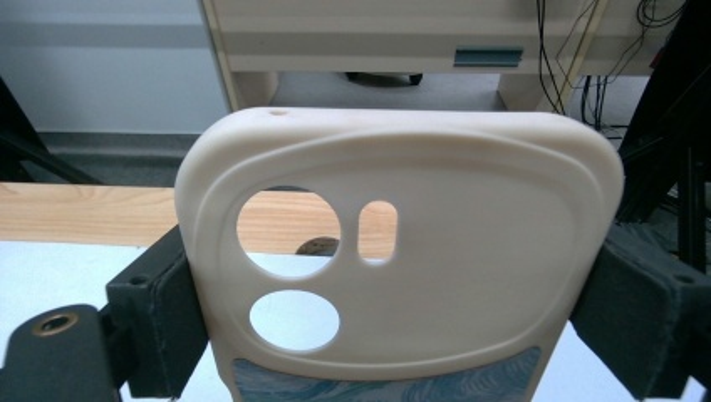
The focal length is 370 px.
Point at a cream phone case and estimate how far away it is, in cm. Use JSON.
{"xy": [403, 252], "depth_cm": 7.1}
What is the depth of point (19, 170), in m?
1.231
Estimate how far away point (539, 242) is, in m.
0.070
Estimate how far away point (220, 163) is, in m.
0.062
